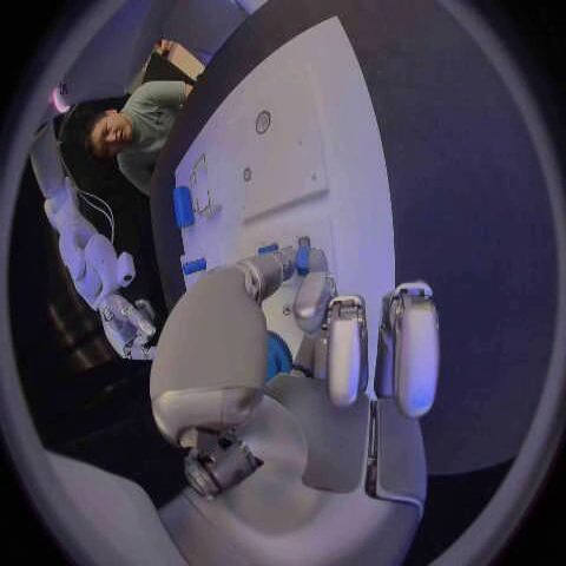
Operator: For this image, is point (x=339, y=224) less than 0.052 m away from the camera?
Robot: no
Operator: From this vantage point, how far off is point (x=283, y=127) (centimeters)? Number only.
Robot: 13
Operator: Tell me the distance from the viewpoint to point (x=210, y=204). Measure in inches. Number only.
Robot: 8
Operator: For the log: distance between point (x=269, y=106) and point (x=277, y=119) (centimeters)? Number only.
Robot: 2
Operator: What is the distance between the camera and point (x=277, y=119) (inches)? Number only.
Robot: 5
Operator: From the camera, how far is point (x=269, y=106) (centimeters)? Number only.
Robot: 13
